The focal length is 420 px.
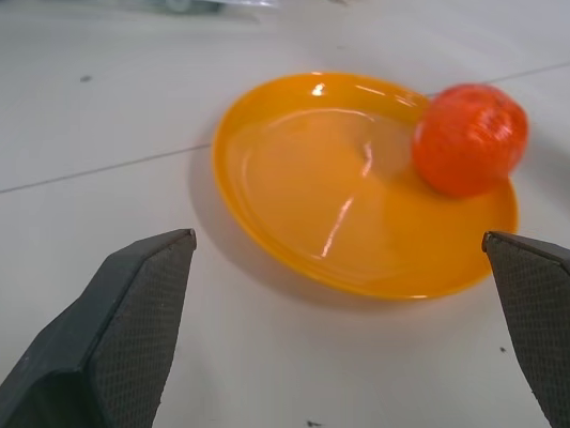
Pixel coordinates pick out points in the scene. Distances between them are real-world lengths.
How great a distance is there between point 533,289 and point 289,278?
154mm

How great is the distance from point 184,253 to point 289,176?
18.2cm

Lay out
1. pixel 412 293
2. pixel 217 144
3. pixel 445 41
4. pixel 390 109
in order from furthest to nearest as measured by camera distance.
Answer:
1. pixel 445 41
2. pixel 390 109
3. pixel 217 144
4. pixel 412 293

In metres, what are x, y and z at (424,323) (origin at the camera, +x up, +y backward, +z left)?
(-0.058, -0.220, -0.074)

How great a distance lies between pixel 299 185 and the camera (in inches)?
10.64

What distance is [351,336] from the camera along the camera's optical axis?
0.690 feet

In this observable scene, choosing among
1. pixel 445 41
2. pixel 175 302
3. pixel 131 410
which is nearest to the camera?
pixel 131 410

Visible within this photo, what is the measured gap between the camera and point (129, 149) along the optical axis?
27.6 centimetres

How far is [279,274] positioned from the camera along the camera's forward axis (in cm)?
22.7

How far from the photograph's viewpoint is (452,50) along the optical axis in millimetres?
434

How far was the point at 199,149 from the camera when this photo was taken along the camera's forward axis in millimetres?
285

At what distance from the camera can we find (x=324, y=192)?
0.27m

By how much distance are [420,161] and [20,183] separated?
247 mm

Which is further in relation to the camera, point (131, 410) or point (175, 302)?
point (175, 302)

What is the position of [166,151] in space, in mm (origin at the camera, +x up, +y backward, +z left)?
(41, -279, 77)

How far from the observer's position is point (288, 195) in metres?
0.26

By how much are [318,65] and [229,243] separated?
0.21m

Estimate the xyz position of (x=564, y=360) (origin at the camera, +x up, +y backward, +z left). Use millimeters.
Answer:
(-26, -71, -49)

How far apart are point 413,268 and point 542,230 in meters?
0.11

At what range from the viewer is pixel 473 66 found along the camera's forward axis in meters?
0.42

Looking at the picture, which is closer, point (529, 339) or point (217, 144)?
point (529, 339)

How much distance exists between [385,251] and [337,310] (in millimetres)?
49

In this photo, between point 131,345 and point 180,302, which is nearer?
point 131,345
